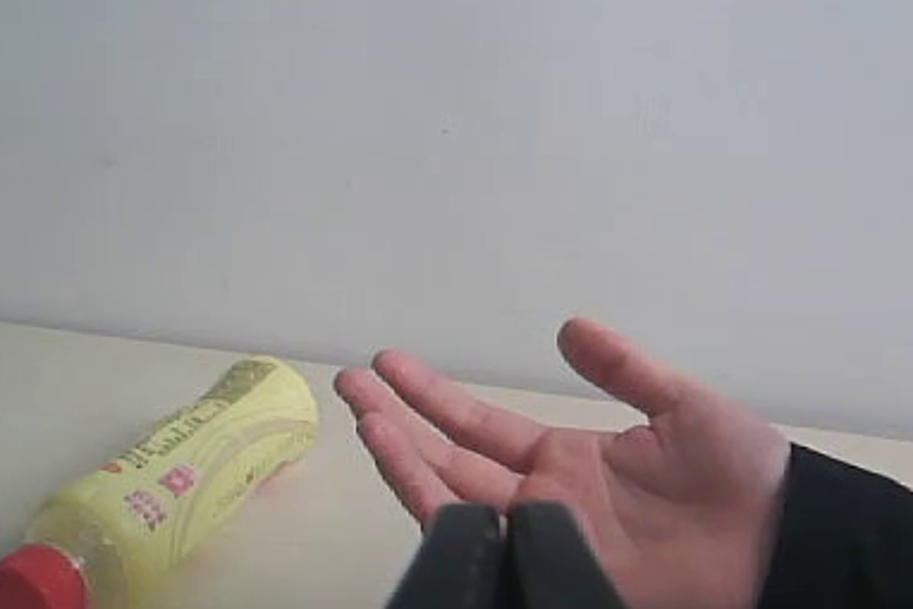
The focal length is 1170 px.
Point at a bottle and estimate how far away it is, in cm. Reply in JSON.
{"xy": [108, 533], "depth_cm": 51.3}
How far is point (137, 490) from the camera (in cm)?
53.7
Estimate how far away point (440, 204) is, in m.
0.731
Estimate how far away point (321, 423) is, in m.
0.706
